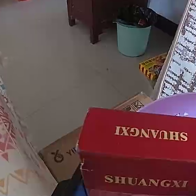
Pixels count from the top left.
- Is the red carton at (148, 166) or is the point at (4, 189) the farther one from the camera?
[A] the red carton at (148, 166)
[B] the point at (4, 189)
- B
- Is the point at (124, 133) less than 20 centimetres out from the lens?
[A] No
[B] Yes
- B
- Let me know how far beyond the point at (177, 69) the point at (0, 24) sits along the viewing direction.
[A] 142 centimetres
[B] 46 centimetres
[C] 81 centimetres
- A
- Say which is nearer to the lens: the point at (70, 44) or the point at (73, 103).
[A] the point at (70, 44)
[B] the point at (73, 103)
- B
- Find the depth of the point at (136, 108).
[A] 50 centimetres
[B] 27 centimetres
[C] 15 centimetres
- A
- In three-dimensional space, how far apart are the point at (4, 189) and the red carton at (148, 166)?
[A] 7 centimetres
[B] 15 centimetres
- B
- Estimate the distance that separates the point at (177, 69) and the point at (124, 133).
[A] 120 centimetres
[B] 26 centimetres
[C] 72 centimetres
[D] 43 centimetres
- D
